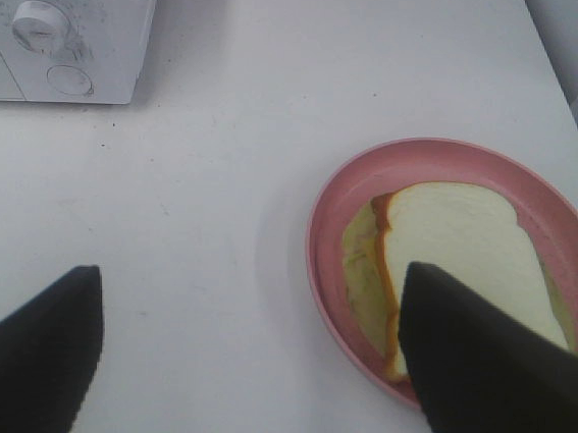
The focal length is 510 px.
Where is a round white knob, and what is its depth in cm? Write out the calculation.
Position in the image: (40, 25)
Edges: (30, 50), (49, 4)
Size in pixels = sqrt((49 - 30)**2 + (50 - 4)**2) = 50 px
Real size ~ 3.8 cm
Distance = focal length * real size / size in pixels = 510 * 3.8 / 50 = 38.8 cm
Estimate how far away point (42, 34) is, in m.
0.36
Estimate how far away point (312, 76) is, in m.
0.49
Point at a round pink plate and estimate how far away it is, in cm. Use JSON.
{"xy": [388, 167], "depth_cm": 41.6}
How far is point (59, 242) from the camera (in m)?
0.40
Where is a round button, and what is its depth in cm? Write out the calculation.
Position in the image: (69, 80)
Edges: (48, 79), (90, 79)
Size in pixels = 90 - 48 = 42 px
Real size ~ 3.5 cm
Distance = focal length * real size / size in pixels = 510 * 3.5 / 42 = 42.5 cm
